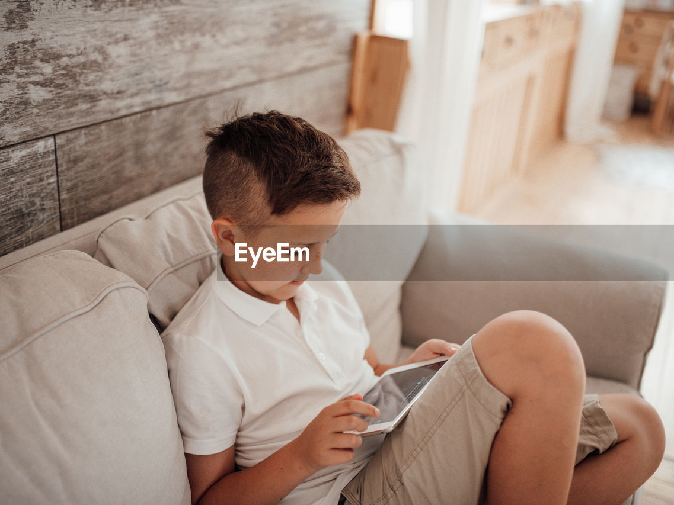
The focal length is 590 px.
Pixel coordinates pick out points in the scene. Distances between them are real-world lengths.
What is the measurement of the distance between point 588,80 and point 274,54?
10.8 feet

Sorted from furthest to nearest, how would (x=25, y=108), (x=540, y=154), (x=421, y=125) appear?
(x=540, y=154) > (x=421, y=125) > (x=25, y=108)

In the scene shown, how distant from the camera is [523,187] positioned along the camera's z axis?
358 centimetres

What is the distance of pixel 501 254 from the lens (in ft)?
4.94

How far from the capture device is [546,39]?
3347mm

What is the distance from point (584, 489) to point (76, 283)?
89cm

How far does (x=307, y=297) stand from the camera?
42.7 inches

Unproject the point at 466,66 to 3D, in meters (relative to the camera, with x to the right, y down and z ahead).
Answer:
(0.47, -0.68, 2.18)

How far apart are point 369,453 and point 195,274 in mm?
435

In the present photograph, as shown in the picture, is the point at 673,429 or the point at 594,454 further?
the point at 673,429

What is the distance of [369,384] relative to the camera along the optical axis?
1.13m

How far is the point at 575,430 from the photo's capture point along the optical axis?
2.87 ft

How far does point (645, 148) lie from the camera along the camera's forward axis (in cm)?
430

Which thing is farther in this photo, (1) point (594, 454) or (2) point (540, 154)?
(2) point (540, 154)

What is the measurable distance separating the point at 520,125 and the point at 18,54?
291 centimetres

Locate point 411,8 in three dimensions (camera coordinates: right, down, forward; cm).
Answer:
(27, -89, 216)

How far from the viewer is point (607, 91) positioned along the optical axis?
4930 millimetres

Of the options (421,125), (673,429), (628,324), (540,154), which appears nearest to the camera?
(628,324)

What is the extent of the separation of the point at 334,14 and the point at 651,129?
3703 mm

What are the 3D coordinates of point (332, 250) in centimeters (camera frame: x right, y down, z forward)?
(-1, -1, 131)

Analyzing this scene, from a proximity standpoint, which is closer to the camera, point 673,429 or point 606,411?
point 606,411

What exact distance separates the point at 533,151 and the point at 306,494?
3.55 meters

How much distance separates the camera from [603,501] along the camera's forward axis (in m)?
1.03
